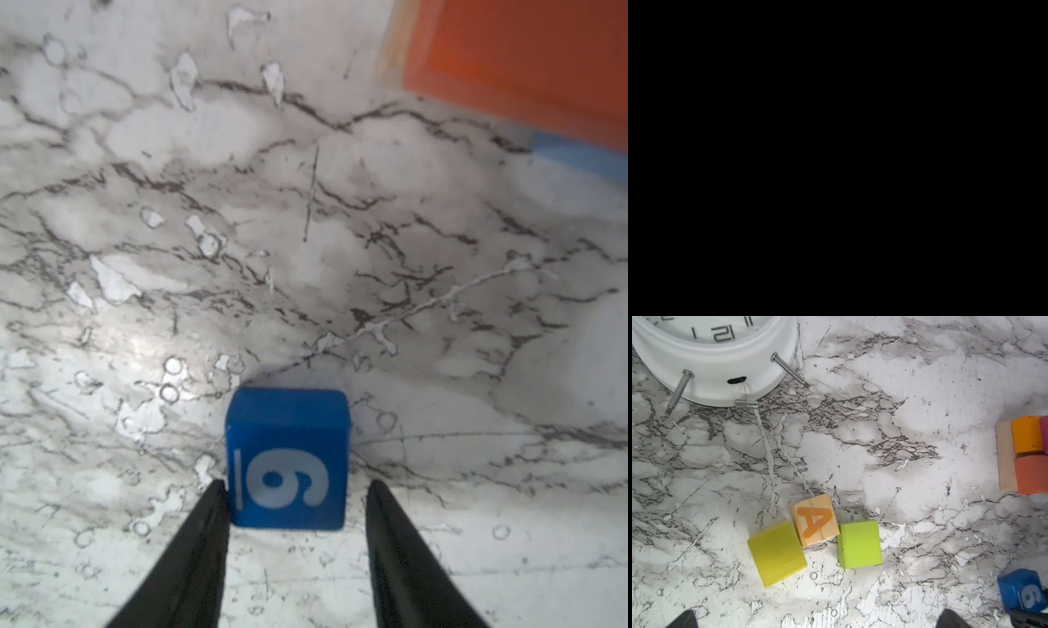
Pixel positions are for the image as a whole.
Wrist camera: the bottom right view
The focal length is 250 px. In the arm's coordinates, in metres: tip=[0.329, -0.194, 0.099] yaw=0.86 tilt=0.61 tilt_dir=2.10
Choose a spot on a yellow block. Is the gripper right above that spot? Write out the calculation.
Yellow block: pixel (776, 553)
Where the gripper would land: (790, 581)
Error right in the image ≈ -0.009 m
Error up in the image ≈ 0.016 m
Image right, in the arm's axes = (cos(yaw), sin(yaw)) = (cos(0.86), sin(0.86)) = (0.652, 0.758)
Image up, in the arm's axes = (-sin(yaw), cos(yaw)) = (-0.758, 0.652)
Move = error right · image right + error up · image up = -0.009 · (0.652, 0.758) + 0.016 · (-0.758, 0.652) = (-0.018, 0.004) m
Goal = tip + move = (0.329, -0.194) + (-0.018, 0.004) = (0.311, -0.190) m
Length of the move = √((-0.018)² + 0.004²) = 0.018 m
Lined up (within 0.02 m)? 0.018 < 0.02, so yes
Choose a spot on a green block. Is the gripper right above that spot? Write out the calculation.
Green block: pixel (859, 543)
Where the gripper would land: (790, 581)
Error right in the image ≈ 0.052 m
Error up in the image ≈ 0.019 m
Image right, in the arm's axes = (cos(yaw), sin(yaw)) = (cos(0.86), sin(0.86)) = (0.652, 0.758)
Image up, in the arm's axes = (-sin(yaw), cos(yaw)) = (-0.758, 0.652)
Move = error right · image right + error up · image up = 0.052 · (0.652, 0.758) + 0.019 · (-0.758, 0.652) = (0.020, 0.052) m
Goal = tip + move = (0.329, -0.194) + (0.020, 0.052) = (0.349, -0.142) m
Length of the move = √(0.020² + 0.052²) = 0.056 m
Lined up (within 0.02 m)? 0.056 ≥ 0.02, so no
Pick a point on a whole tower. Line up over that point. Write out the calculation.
Whole tower: pixel (1044, 451)
Where the gripper would land: (790, 581)
Error right in the image ≈ 0.216 m
Error up in the image ≈ 0.087 m
Image right, in the arm's axes = (cos(yaw), sin(yaw)) = (cos(0.86), sin(0.86)) = (0.652, 0.758)
Image up, in the arm's axes = (-sin(yaw), cos(yaw)) = (-0.758, 0.652)
Move = error right · image right + error up · image up = 0.216 · (0.652, 0.758) + 0.087 · (-0.758, 0.652) = (0.075, 0.220) m
Goal = tip + move = (0.329, -0.194) + (0.075, 0.220) = (0.404, 0.026) m
Length of the move = √(0.075² + 0.220²) = 0.232 m
Already lined up (within 0.02 m)? 0.232 ≥ 0.02, so no
